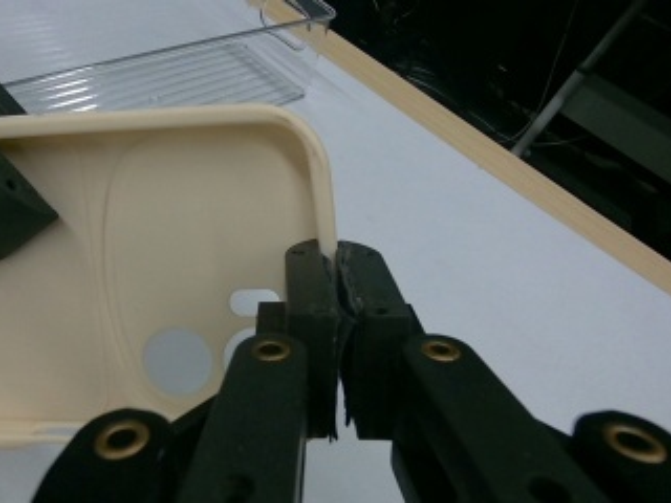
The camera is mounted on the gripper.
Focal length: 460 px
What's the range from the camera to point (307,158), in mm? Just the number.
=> 95
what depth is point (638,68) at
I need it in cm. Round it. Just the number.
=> 143
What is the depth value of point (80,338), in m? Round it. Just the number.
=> 0.11
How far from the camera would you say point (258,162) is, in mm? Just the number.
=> 98
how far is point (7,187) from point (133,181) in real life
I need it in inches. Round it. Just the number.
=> 1
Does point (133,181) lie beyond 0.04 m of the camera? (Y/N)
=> Y
